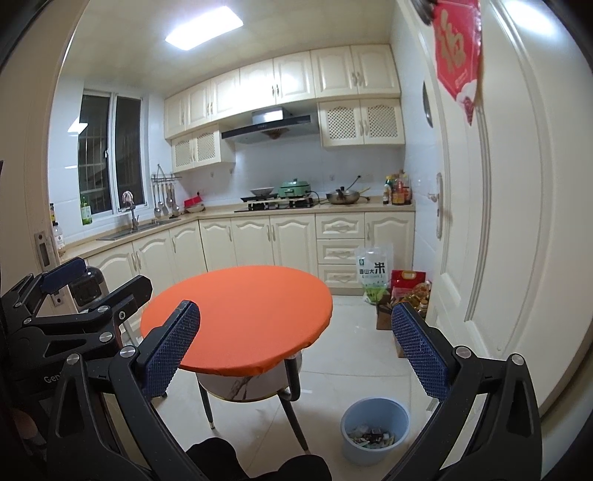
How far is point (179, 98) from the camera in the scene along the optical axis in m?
2.07

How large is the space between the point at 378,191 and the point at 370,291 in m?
1.01

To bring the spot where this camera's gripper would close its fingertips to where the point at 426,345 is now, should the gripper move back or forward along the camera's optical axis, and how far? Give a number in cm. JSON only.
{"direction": "back", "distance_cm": 5.3}

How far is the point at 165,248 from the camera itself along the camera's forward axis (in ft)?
5.91

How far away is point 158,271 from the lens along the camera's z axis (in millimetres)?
1694

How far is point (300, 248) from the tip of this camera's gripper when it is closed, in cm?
185.5

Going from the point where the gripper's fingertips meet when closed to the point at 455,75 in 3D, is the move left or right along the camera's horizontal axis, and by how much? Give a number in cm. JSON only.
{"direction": "right", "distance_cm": 38.1}

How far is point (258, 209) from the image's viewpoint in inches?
85.95

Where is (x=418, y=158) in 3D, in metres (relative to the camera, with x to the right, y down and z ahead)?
(0.884, -0.574, 1.395)

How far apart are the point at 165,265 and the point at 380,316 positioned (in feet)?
5.89

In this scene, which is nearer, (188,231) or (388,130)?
(388,130)

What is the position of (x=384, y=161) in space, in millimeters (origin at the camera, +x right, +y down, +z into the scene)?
(881, -767, 2054)

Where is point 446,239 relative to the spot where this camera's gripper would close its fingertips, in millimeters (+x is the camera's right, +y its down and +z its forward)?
(511, -34, 522)

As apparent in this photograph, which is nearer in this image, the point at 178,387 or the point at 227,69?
the point at 178,387

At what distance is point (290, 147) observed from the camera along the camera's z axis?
229.2 cm

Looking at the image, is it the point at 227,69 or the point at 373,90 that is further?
the point at 227,69

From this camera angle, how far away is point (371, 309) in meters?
1.72

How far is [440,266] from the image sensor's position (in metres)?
0.73

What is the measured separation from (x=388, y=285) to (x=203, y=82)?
2.77 meters

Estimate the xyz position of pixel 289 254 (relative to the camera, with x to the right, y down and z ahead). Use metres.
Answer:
(-0.052, 0.137, 2.026)

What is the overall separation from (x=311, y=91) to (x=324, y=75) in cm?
19.9

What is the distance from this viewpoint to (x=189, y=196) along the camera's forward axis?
9.017 feet

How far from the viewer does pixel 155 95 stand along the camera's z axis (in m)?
1.98

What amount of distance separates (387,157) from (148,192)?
8.452 ft

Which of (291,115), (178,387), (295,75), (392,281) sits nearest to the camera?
(178,387)

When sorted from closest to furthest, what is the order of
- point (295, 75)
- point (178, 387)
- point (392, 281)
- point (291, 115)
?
point (178, 387), point (392, 281), point (295, 75), point (291, 115)

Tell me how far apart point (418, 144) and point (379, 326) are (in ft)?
4.32
